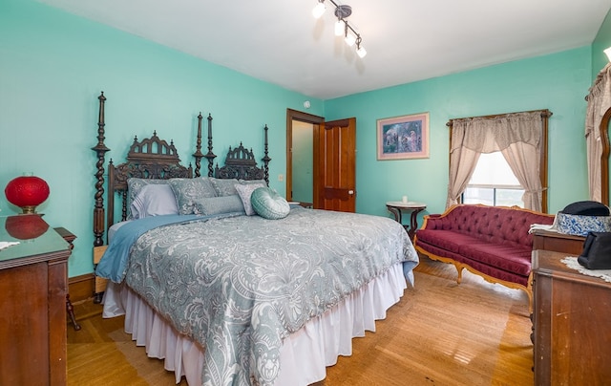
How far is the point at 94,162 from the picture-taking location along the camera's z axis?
2.65 metres

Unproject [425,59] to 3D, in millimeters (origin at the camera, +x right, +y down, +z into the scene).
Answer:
(1527, -1697, 3469)

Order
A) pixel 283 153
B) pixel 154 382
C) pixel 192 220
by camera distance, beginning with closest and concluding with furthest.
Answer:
pixel 154 382 → pixel 192 220 → pixel 283 153

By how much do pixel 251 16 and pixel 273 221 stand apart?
192 centimetres

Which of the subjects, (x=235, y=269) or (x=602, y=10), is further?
(x=602, y=10)

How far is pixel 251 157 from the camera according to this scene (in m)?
4.02

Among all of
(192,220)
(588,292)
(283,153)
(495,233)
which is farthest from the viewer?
(283,153)

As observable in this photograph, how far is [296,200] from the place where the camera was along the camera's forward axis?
616cm

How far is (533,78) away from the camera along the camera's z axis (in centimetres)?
339

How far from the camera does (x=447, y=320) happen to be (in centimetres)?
229

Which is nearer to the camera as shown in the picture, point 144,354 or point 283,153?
point 144,354

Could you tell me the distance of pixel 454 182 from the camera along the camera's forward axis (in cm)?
393

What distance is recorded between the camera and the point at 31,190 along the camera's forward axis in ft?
6.70

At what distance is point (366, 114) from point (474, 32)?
7.09 ft

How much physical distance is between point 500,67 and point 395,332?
3.64 m

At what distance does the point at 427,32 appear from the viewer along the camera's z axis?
2.82 metres

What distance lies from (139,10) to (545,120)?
4.56m

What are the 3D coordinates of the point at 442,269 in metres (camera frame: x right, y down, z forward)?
(1.78, 1.00, 3.53)

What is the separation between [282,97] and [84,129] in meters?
2.76

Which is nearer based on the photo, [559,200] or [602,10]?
[602,10]

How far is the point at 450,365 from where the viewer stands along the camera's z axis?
1.75 meters

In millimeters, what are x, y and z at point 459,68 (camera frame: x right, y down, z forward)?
(2127, -1719, 3756)

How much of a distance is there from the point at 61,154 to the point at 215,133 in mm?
1590
